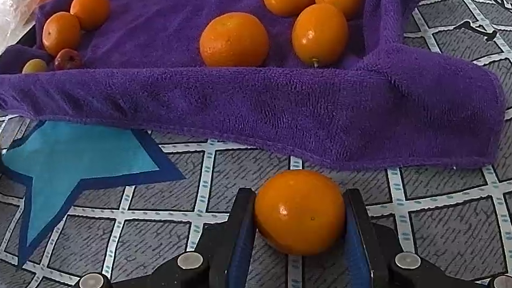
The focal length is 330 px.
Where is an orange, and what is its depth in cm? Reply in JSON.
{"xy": [234, 38], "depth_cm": 17.0}
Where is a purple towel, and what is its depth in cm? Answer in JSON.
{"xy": [394, 103], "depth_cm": 12.7}
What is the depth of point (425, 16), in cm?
21.0
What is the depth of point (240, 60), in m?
0.172
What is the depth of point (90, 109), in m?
0.170
